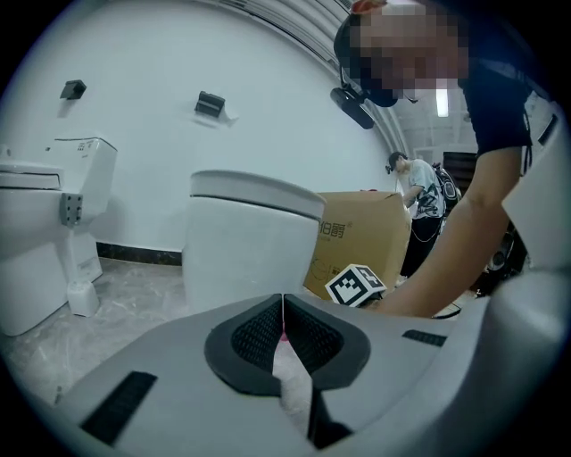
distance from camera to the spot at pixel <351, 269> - 22 cm
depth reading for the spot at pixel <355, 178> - 171 cm
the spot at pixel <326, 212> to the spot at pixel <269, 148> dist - 65 cm
